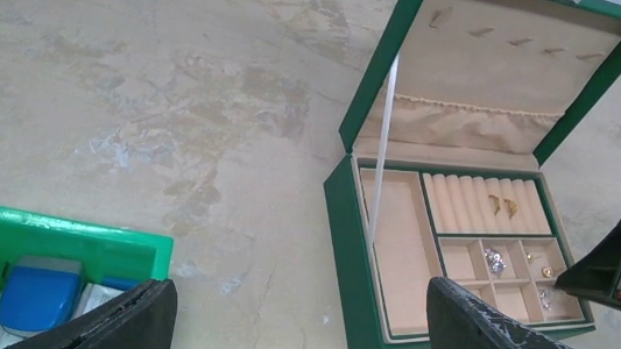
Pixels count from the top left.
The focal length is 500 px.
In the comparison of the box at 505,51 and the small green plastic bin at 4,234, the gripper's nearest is the small green plastic bin.
